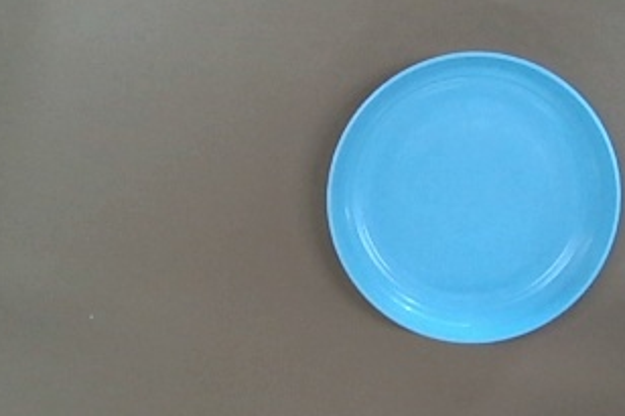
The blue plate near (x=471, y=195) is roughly 20 centimetres across.
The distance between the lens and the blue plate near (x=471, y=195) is 55 centimetres.
